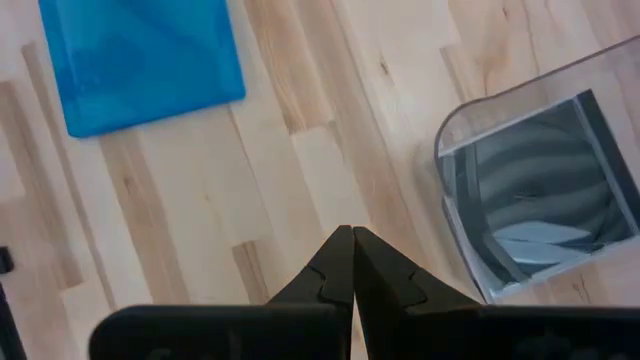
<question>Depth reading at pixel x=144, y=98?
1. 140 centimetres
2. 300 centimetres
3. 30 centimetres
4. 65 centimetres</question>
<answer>3</answer>
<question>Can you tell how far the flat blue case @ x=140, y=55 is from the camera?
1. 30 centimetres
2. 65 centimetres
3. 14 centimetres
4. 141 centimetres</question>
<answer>1</answer>
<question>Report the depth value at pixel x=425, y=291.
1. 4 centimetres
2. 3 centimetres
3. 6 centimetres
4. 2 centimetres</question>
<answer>3</answer>
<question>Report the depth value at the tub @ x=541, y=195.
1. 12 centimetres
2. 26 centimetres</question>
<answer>2</answer>
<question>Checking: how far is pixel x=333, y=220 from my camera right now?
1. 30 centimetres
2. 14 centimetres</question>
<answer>1</answer>
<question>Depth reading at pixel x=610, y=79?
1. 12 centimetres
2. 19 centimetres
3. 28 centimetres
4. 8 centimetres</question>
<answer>3</answer>
